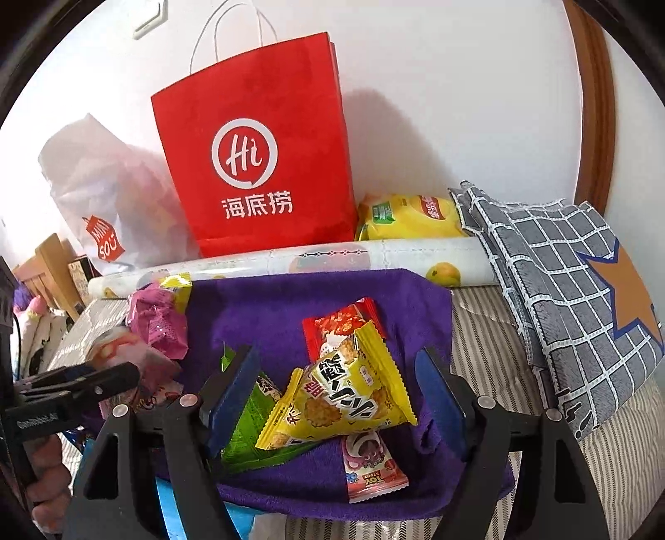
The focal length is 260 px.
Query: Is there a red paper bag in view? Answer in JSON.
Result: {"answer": true}
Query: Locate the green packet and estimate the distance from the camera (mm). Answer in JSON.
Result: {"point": [253, 424], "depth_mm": 129}
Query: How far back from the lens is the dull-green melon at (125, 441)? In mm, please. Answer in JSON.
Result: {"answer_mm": null}
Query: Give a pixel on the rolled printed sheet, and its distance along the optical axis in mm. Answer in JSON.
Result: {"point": [333, 253], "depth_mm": 263}
